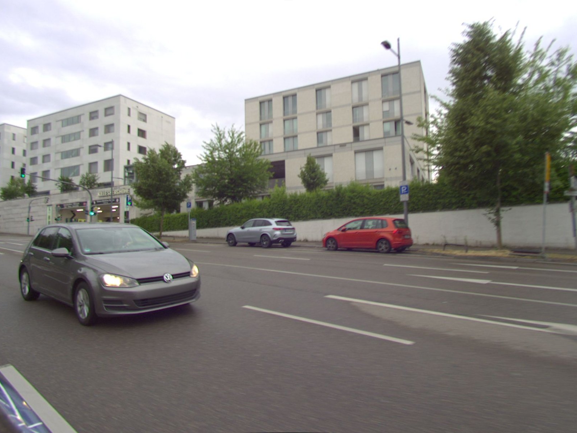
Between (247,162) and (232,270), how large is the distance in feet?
75.8

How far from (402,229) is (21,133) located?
89.2 meters

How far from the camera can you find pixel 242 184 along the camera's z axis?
35090mm

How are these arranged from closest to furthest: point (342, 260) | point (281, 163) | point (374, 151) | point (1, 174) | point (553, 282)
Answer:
point (553, 282) → point (342, 260) → point (374, 151) → point (281, 163) → point (1, 174)

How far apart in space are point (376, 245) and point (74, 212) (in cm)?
5752

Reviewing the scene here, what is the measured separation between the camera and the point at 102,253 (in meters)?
6.35

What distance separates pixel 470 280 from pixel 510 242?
1209cm

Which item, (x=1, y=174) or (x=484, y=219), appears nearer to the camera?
(x=484, y=219)

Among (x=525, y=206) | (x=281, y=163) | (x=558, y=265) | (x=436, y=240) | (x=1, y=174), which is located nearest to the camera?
(x=558, y=265)

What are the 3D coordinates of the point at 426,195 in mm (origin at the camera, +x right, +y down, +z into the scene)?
(8110, -1220, 21012)

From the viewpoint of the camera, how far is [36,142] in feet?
228

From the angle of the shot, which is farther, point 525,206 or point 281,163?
point 281,163

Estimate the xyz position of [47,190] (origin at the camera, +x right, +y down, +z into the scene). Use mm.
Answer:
(-44608, -4666, 66813)

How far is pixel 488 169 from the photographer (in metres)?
13.8

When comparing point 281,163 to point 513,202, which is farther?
point 281,163

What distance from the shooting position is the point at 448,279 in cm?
846

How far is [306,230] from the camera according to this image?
26261mm

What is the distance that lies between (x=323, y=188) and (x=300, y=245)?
25.6 ft

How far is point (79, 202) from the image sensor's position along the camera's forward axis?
181ft

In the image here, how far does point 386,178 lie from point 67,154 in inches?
2356

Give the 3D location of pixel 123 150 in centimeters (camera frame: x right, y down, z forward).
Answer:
(-2735, -1070, 5993)

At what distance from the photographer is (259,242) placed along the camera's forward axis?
65.6ft

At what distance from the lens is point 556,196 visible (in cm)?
1704
